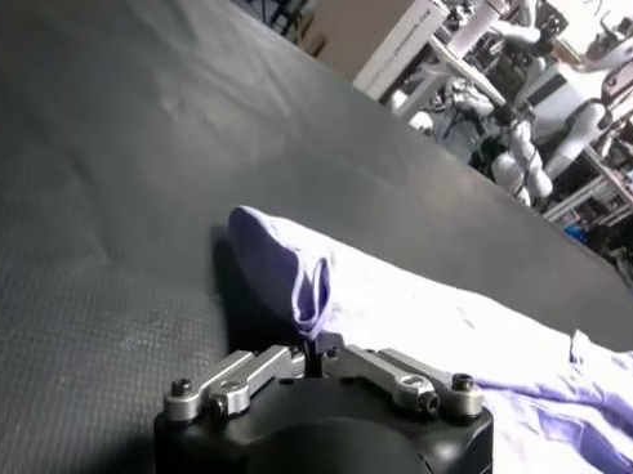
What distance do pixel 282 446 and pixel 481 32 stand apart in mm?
1460

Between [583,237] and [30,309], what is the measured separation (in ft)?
14.54

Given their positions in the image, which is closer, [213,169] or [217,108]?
[213,169]

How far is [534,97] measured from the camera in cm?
197.0

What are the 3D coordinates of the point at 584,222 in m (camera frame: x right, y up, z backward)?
(2.386, 0.132, -3.895)

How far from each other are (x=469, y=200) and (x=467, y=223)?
0.07 meters

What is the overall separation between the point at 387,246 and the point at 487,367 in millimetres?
118

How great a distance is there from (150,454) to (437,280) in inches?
11.22

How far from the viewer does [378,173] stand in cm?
43.7

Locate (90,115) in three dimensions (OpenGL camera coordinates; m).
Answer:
(-0.129, 0.069, -0.233)

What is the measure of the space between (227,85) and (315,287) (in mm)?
204

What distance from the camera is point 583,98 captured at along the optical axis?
1.86 meters

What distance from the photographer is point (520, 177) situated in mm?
2016

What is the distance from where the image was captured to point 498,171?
2.12 m

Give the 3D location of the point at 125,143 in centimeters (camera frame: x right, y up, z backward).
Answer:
(-11.0, 5.4, -23.6)

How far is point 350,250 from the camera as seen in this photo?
297mm

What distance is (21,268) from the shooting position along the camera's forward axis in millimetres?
160

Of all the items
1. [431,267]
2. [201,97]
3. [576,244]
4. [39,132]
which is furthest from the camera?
[576,244]

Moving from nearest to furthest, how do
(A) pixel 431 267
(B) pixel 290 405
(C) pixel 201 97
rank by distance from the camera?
(B) pixel 290 405, (C) pixel 201 97, (A) pixel 431 267

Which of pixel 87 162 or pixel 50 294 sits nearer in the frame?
pixel 50 294

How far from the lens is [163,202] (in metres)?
0.23

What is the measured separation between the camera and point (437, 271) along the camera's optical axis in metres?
0.39

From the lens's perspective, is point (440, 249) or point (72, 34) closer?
point (72, 34)
